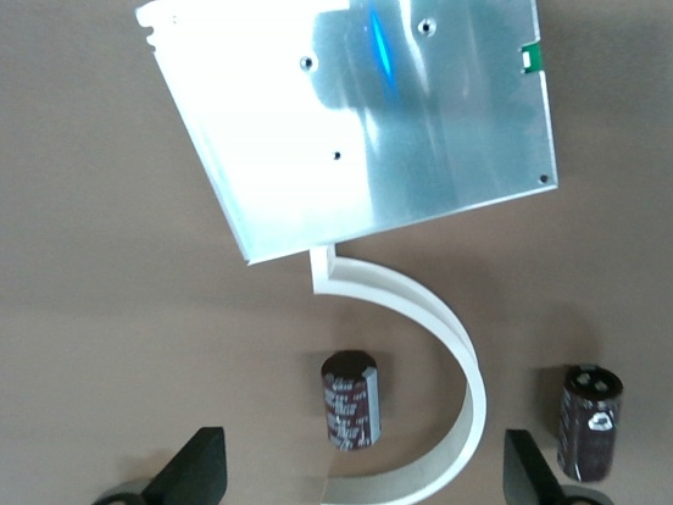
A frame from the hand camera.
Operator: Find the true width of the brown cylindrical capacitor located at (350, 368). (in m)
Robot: 0.03 m
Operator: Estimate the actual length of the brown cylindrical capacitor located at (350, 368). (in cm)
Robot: 5 cm
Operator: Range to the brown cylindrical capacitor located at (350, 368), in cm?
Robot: 25 cm
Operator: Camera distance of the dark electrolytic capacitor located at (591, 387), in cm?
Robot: 25 cm
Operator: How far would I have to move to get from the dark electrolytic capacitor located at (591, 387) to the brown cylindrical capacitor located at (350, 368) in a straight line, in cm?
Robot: 13 cm
